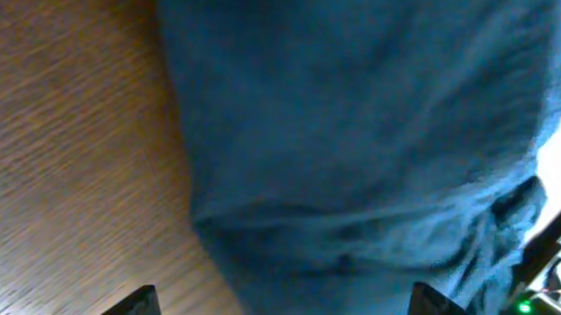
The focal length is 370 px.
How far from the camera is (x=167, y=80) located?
0.121 meters

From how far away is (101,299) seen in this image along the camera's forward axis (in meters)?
0.139

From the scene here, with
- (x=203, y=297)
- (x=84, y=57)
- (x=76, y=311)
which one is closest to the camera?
(x=84, y=57)

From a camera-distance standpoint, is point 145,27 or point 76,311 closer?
point 145,27

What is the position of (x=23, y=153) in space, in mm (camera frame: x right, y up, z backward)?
(-75, 1, -106)

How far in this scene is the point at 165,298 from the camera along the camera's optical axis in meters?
0.157

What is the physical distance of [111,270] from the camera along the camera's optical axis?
0.449ft

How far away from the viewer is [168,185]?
136 millimetres

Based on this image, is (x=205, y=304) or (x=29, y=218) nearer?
(x=29, y=218)

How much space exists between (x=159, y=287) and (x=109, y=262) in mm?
27

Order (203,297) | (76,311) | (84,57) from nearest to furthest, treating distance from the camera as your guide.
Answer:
(84,57)
(76,311)
(203,297)

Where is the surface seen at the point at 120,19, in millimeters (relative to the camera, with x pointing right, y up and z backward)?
(-46, 39, -107)

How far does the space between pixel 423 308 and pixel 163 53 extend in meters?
0.104

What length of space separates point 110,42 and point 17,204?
57mm

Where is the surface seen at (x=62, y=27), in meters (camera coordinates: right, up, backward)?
(-0.059, 0.035, -0.100)

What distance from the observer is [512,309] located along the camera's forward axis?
0.408 metres

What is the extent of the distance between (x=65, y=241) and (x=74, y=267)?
0.012 m

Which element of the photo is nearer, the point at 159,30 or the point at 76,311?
the point at 159,30

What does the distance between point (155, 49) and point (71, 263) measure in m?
0.080

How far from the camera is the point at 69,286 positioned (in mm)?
130

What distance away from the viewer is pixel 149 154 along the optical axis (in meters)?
0.127

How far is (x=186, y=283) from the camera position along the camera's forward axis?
0.159 meters

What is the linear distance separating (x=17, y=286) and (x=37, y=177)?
0.133 ft
